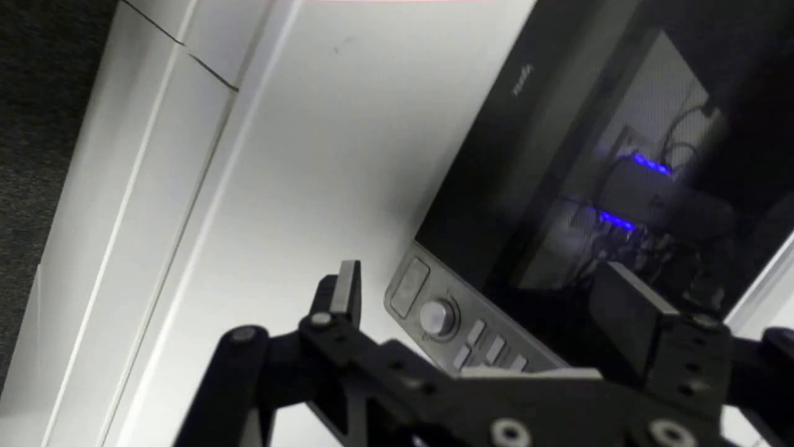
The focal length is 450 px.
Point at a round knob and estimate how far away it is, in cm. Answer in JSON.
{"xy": [437, 315], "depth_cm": 40.8}
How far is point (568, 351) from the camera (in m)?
0.324
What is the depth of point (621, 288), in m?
0.146
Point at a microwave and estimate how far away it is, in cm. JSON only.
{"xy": [624, 162], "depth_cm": 32.5}
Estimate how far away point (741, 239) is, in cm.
26.6
